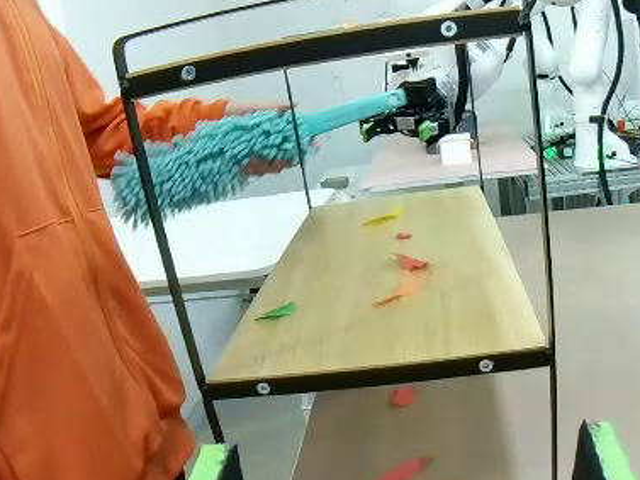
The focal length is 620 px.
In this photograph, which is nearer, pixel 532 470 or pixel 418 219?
pixel 532 470

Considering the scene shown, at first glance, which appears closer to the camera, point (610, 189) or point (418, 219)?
point (418, 219)

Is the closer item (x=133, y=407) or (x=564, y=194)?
(x=133, y=407)

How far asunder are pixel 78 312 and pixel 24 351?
0.065 meters

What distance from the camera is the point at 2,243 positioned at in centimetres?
45.9

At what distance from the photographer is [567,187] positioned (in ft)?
6.321

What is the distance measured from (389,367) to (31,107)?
1.395 ft

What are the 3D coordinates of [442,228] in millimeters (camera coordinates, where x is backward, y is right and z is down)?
(-550, 110, -11)

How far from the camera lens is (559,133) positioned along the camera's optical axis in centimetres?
224.1

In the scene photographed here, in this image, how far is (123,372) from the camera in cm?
58.1

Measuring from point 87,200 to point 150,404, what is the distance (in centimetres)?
22.2

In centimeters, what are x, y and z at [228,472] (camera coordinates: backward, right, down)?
(-12.9, -2.1, 5.1)

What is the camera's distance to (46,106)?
0.562m

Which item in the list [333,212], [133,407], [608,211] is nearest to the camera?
[133,407]

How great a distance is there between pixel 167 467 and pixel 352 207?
35.6cm

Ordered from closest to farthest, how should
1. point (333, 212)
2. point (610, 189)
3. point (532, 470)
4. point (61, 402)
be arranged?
point (532, 470), point (61, 402), point (333, 212), point (610, 189)

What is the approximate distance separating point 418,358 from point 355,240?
0.243 meters

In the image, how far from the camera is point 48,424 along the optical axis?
0.479m

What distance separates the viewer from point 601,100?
1.897m

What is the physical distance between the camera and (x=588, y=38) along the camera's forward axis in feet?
5.998

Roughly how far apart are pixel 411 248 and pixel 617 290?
374 millimetres

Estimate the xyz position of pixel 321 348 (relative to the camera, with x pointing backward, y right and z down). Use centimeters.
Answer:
(-36.4, 0.1, 6.5)

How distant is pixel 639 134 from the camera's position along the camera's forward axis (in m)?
2.173
